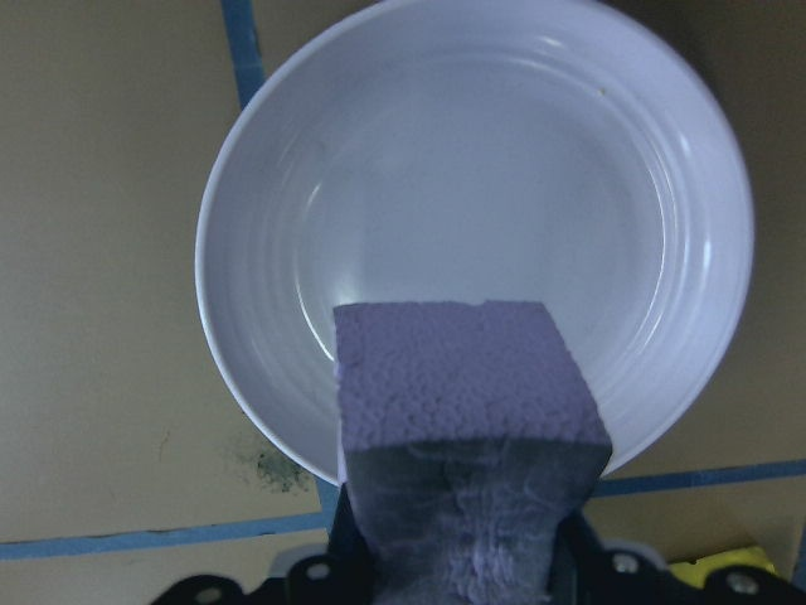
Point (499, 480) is 12 centimeters above the tabletop.
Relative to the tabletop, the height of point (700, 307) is 2 centimeters.
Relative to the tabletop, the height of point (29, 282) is 0 centimeters.
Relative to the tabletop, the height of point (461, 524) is 12 centimeters.
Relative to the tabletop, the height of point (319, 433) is 2 centimeters.
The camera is 22 centimeters above the tabletop.
